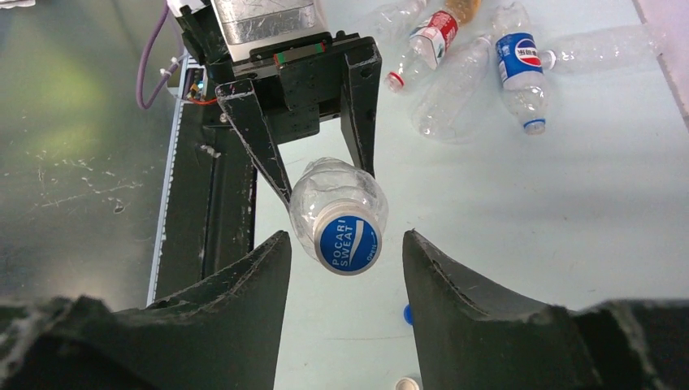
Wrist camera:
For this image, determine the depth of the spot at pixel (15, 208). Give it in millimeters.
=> It's 490 mm away.
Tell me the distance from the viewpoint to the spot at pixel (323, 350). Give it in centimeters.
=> Estimated at 44.2 cm.
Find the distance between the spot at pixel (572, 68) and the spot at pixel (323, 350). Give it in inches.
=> I get 24.1 in.
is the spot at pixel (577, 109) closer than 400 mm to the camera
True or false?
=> false
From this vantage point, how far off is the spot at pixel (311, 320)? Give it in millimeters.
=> About 454 mm.
